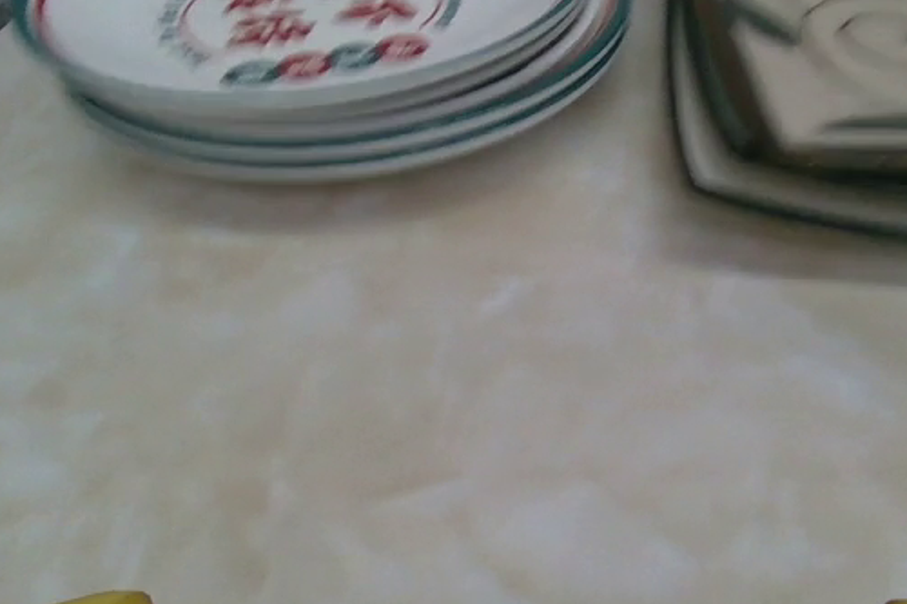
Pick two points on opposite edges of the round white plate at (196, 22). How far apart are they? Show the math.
True size ≈ 15.7 cm
Edge pixels: (19, 22), (550, 22)
Apparent size = 550 - 19 = 531 px
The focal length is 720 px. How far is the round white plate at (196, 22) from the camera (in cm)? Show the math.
Depth = focal length · true size / apparent size = 720 · 15.7 / 531 = 21.3 cm
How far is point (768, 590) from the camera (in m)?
0.14
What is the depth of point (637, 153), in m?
0.23
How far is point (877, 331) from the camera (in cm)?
18.6
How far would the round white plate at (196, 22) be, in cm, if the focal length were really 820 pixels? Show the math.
Depth = focal length · true size / apparent size = 820 · 15.7 / 531 = 24.2 cm
